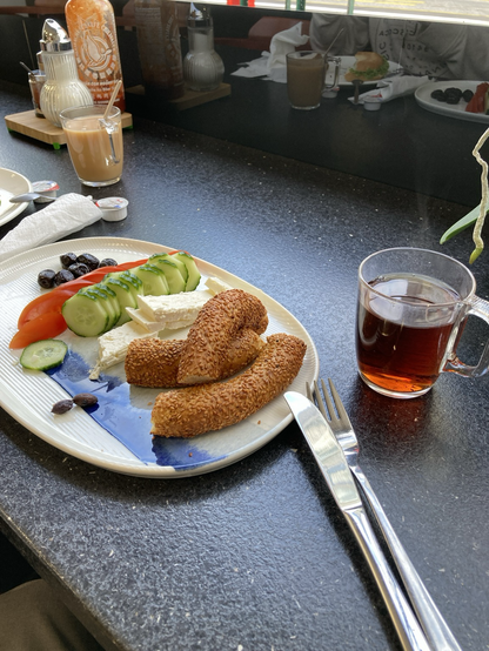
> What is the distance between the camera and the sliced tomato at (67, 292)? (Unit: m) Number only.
0.654
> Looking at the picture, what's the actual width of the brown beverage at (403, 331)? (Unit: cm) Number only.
7.9
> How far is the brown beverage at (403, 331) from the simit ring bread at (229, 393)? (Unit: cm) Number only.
12.2
